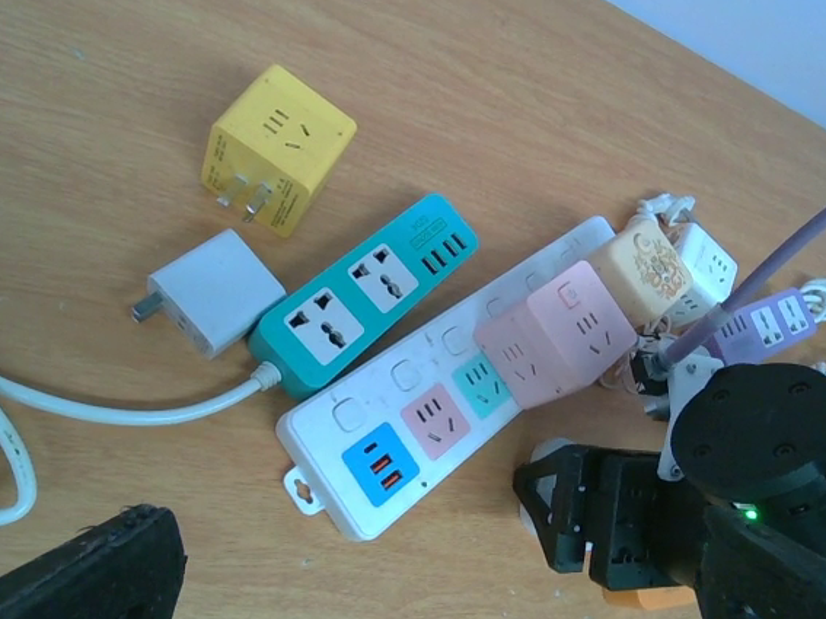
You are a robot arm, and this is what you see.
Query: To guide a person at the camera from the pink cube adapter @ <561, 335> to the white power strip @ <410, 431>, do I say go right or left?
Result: Left
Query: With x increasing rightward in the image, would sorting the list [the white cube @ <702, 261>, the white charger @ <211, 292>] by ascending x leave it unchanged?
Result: No
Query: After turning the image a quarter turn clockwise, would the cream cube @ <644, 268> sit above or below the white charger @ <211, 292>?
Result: Below
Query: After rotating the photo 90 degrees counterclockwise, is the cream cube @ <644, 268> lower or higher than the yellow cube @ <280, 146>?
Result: Higher
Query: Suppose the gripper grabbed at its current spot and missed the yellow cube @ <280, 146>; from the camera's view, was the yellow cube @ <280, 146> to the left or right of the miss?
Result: Left
